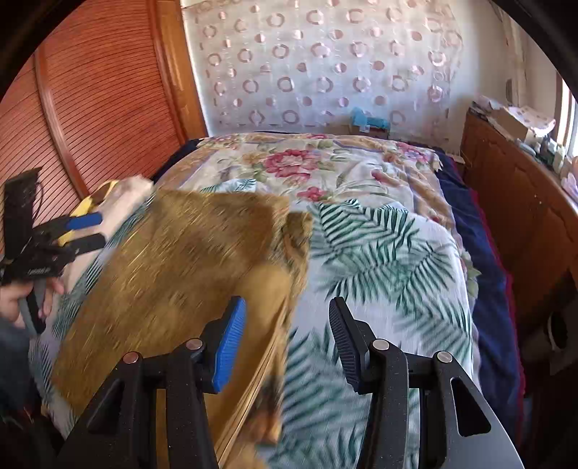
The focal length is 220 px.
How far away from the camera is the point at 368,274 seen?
8.91 inches

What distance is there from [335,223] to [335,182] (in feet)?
1.971

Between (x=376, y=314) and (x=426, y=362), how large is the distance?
0.436ft

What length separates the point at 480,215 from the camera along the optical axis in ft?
2.072

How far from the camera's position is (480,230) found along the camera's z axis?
1.917ft

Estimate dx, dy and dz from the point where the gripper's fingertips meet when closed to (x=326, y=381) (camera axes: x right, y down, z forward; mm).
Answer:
(30, 75, 32)

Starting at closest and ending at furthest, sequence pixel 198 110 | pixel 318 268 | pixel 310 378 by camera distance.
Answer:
pixel 310 378 < pixel 318 268 < pixel 198 110

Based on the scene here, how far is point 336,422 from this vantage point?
13.5 cm

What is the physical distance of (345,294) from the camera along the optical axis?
0.214 meters

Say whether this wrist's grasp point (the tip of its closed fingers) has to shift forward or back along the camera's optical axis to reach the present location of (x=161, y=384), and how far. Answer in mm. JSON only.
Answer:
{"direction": "back", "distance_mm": 68}

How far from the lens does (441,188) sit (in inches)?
30.00

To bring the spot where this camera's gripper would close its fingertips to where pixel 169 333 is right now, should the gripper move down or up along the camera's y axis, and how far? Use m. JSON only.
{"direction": "down", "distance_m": 0.039}

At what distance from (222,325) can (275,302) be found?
0.083 metres

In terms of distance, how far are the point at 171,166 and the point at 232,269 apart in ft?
3.449

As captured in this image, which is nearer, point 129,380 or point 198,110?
point 129,380

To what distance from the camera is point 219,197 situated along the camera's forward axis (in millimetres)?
297

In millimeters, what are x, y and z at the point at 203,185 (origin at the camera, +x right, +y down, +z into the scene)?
(-355, -259, 878)

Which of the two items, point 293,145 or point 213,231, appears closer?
point 213,231

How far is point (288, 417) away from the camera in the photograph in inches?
5.58

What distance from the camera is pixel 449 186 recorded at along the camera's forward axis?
2.512ft

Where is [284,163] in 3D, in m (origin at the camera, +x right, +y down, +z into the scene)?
(-0.018, -0.377, 0.969)

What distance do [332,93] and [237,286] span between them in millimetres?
1857

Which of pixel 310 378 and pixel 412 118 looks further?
pixel 412 118

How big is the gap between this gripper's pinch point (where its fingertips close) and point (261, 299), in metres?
0.045

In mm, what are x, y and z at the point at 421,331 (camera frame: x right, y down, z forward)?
(124, 79, 174)

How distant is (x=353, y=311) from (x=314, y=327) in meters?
0.040

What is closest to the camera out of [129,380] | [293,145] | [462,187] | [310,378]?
[129,380]
